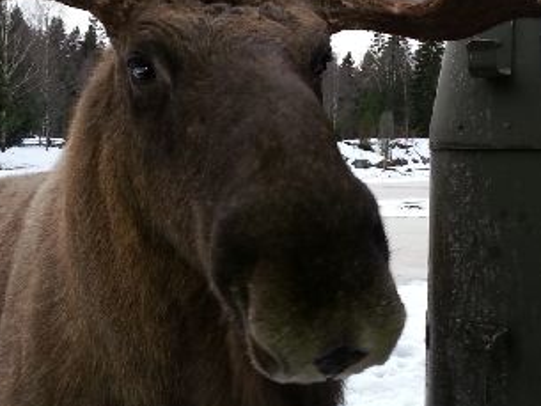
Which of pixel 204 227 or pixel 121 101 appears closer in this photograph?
pixel 204 227

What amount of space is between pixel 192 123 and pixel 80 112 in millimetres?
932

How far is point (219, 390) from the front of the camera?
8.25 ft

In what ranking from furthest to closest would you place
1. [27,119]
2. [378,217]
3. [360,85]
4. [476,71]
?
[360,85], [27,119], [476,71], [378,217]

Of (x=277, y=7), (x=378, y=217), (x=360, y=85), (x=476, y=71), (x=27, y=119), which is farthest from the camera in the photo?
(x=360, y=85)

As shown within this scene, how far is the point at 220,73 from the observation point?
215cm

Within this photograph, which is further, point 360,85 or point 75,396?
point 360,85

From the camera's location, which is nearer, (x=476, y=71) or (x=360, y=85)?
(x=476, y=71)

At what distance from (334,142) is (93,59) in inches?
56.0

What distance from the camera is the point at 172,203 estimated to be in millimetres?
2286

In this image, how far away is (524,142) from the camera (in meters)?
2.94

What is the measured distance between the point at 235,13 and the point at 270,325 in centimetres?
92

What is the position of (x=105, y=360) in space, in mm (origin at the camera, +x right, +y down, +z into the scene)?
(-485, 465, 2568)

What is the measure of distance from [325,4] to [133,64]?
62 centimetres

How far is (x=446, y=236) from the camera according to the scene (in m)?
3.17

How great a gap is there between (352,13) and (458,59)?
0.77 m

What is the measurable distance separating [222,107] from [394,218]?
1720cm

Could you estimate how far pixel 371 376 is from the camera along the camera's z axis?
7767mm

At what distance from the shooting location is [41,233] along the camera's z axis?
308cm

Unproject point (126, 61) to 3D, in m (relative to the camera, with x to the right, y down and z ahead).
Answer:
(-0.40, -0.40, 2.38)

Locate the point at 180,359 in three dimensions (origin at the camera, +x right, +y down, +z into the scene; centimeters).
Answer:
(-26, 45, 252)

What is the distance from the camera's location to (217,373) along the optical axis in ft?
8.24

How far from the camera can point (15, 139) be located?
45743 mm
